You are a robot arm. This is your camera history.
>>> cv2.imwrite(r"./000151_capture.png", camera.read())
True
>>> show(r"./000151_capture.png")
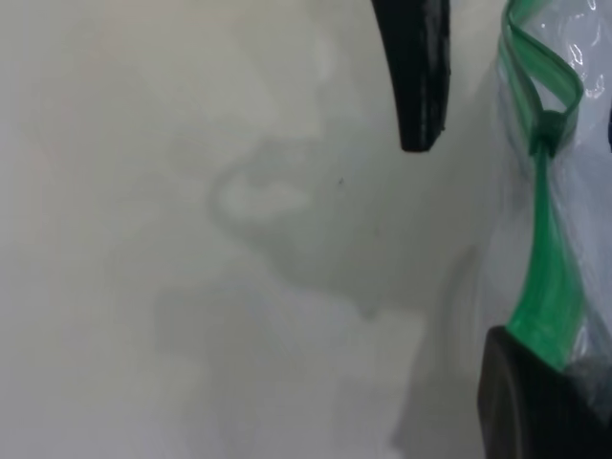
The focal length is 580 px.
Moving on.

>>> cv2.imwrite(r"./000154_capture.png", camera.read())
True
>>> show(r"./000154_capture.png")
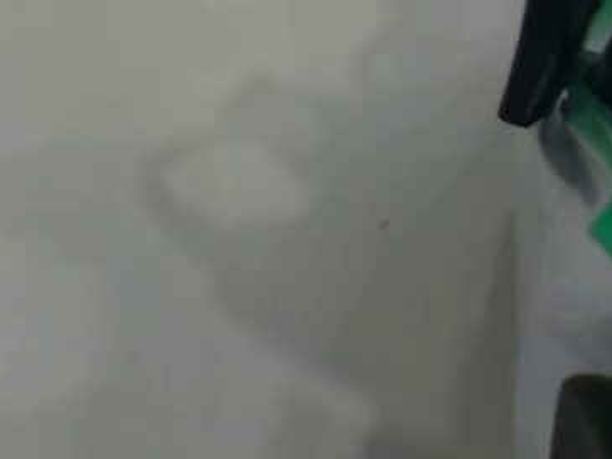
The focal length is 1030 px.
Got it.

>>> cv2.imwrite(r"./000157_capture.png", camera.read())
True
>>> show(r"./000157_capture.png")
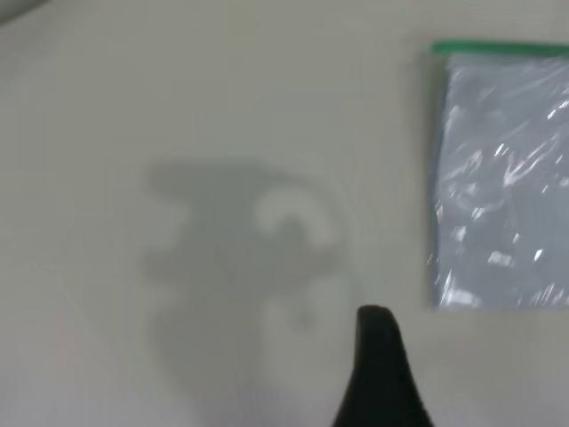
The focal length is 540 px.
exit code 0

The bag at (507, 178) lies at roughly 19.4 inches from the camera.
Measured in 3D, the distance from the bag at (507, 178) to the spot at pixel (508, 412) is 8.4 inches.
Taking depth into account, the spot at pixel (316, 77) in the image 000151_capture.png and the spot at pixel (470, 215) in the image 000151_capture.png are 4.4 inches apart.
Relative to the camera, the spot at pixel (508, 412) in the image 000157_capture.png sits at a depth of 19.7 inches.
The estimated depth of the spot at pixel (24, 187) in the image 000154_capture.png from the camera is 12.2 inches.
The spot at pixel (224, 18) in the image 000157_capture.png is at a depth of 18.3 inches.
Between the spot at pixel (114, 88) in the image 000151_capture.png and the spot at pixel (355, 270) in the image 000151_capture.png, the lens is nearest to the spot at pixel (355, 270) in the image 000151_capture.png.
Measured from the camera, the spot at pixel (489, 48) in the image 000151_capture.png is 12.3 inches away.
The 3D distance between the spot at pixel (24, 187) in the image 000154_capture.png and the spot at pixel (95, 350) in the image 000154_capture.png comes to 2.4 inches.
